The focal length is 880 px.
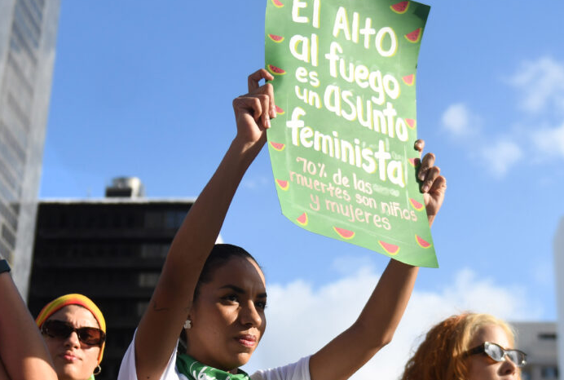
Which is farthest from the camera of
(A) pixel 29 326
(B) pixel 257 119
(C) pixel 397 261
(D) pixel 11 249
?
(D) pixel 11 249

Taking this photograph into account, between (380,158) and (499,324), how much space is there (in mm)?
1026

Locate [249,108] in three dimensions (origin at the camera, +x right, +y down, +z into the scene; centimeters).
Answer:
(-11, -28, 308)

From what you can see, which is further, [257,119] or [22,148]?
[22,148]

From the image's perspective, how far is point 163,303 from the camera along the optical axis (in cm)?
280

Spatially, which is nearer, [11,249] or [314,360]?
[314,360]

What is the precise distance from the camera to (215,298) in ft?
10.3

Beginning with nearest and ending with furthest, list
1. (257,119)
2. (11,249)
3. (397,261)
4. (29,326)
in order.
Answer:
(29,326) < (257,119) < (397,261) < (11,249)

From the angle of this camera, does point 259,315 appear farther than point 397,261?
No

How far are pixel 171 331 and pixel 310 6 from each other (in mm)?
1466

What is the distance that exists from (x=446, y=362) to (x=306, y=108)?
4.46ft

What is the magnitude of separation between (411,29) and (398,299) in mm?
1208

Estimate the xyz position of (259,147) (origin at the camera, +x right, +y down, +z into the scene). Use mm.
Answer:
(-79, -151, 3104)

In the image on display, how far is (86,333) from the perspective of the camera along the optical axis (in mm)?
4249

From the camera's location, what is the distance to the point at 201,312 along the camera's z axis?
10.4 feet

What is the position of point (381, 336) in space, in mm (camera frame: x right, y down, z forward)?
(412, 604, 3644)

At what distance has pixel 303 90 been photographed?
3346 mm

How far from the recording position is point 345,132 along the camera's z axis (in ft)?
11.5

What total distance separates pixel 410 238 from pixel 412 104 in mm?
688

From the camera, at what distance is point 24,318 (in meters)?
2.57

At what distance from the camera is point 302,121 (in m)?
3.28

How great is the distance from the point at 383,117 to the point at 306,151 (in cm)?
60

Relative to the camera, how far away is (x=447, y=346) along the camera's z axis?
394cm
